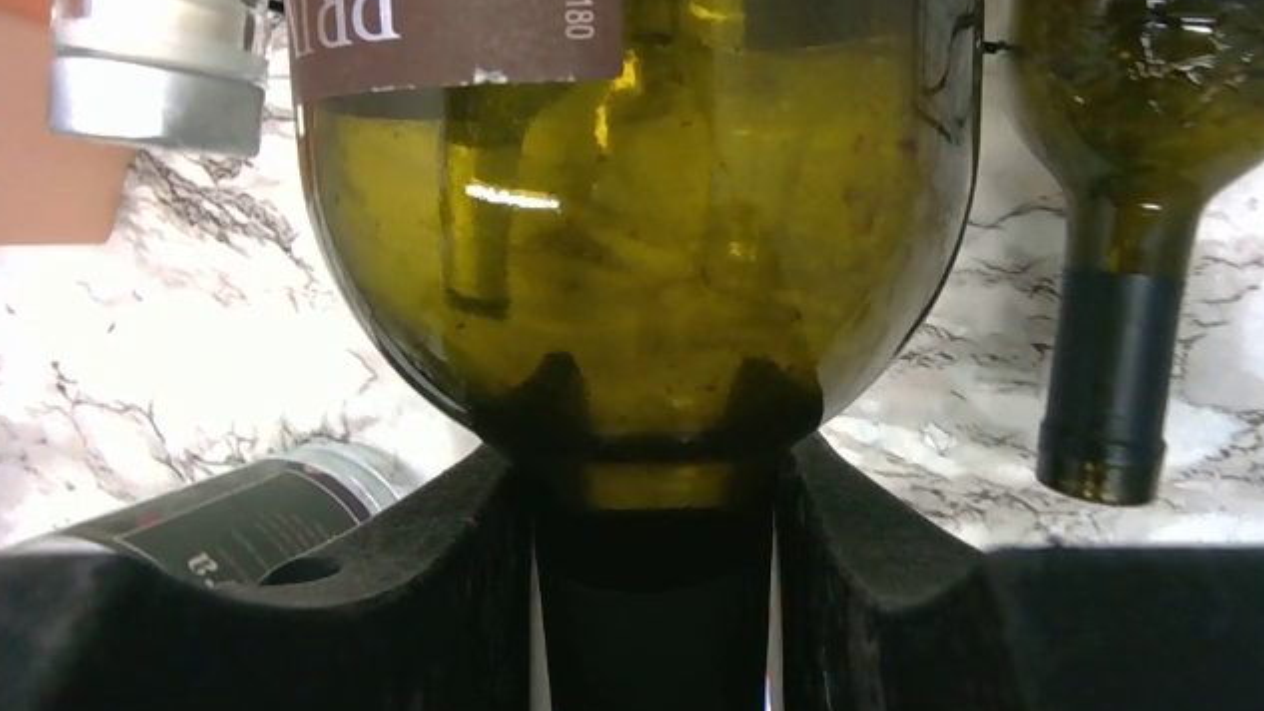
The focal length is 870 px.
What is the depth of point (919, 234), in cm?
8.8
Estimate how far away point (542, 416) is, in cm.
8.6
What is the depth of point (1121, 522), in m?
0.266
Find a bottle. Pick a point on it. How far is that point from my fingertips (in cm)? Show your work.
Where the fingertips would meet: at (669, 403), depth ≈ 14.9 cm
Bottle: at (639, 242), depth ≈ 7.5 cm
Forward = object depth − fingertip depth = 7.5 − 14.9 = -7.4 cm
Right of the fingertips ≈ 0.0 cm
Down from the fingertips ≈ -2.3 cm
Straight-line distance = √(forward² + right² + down²) = √((-7.4)² + 0.0² + (-2.3)²) = 7.7 cm
